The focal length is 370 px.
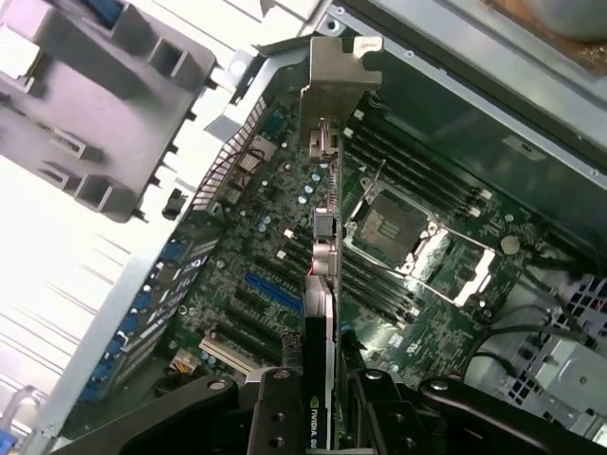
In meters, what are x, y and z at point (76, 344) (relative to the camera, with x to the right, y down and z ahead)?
(-0.254, 0.127, 0.415)

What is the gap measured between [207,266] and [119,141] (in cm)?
16.3

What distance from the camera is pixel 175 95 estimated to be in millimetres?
390

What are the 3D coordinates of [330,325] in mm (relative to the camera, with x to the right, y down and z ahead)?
(10, 35, 139)

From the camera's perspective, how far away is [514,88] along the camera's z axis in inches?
15.27

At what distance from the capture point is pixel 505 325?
15.22 inches

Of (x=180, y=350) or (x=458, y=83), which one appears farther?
(x=180, y=350)

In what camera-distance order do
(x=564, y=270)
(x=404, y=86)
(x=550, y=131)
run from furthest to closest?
(x=564, y=270), (x=404, y=86), (x=550, y=131)

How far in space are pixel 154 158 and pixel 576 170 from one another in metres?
0.368

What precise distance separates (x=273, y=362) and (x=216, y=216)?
161 mm

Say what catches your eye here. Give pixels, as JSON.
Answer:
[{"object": "gpu", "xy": [324, 238]}]

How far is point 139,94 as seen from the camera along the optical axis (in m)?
0.389

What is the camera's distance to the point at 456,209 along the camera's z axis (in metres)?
0.376

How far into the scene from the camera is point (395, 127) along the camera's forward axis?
1.222ft

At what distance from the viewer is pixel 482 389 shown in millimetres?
403

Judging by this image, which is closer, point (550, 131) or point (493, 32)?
point (550, 131)

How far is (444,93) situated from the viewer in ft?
0.781

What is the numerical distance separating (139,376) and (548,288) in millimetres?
424
